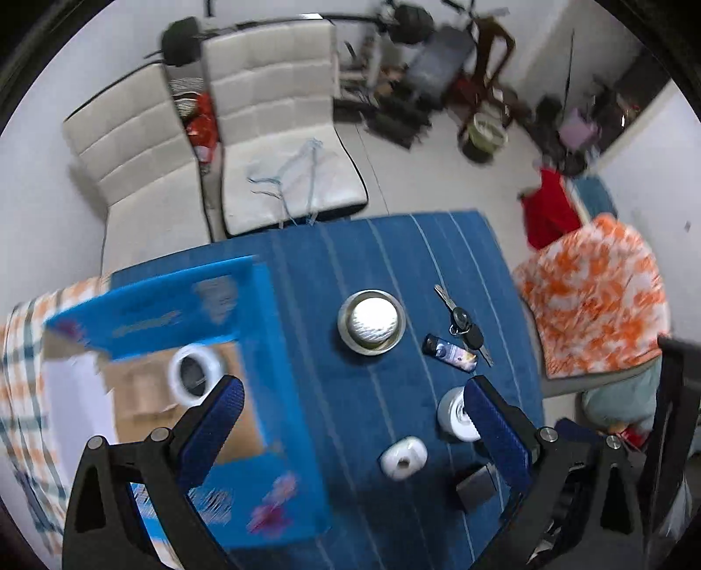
> What's the depth of pixel (508,187) in this frame in cm? Leave out the unit.
146.8
> Any idea how far pixel (508,187) is from pixel (409,301) in cm? Leave out the unit.
165.2
> Distance between pixel (564,201) and pixel (230,493) please
I need it in cm. Leave out the unit.
175.1
